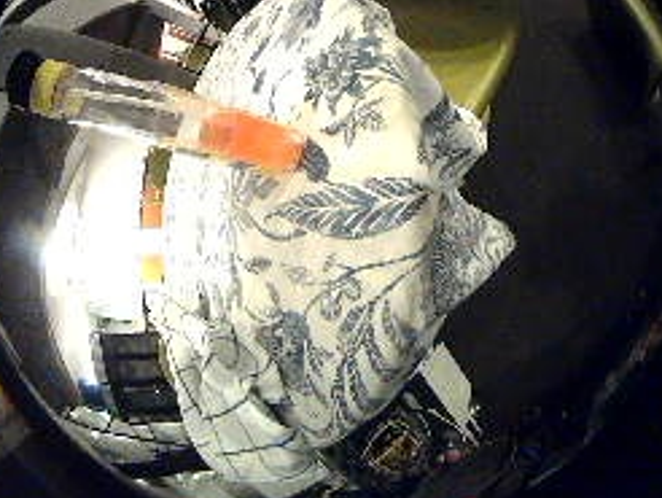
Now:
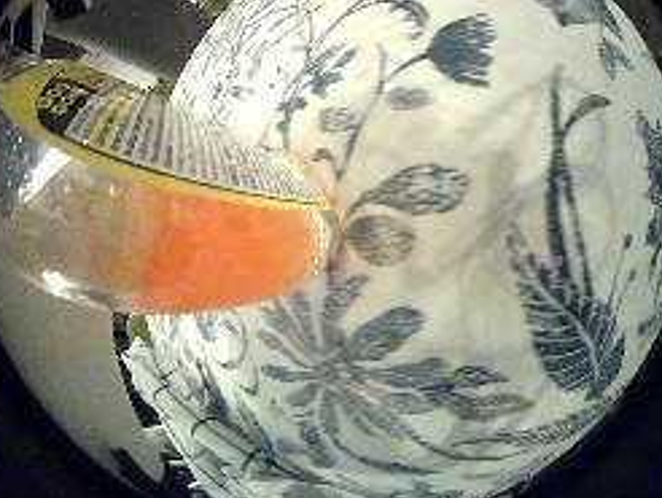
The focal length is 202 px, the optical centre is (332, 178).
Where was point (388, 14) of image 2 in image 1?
[249, 75]
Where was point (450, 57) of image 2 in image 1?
[257, 86]
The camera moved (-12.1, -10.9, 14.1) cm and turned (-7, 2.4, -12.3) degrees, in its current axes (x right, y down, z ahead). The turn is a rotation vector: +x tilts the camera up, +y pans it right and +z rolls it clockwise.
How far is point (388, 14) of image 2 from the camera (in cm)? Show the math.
Match in image 1: (249, 75)
Lens distortion: too large to triangulate
Estimated depth ≈ 8.8 cm
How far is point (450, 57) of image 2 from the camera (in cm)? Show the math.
Match in image 1: (257, 86)
Lens distortion: too large to triangulate
Estimated depth ≈ 6.7 cm
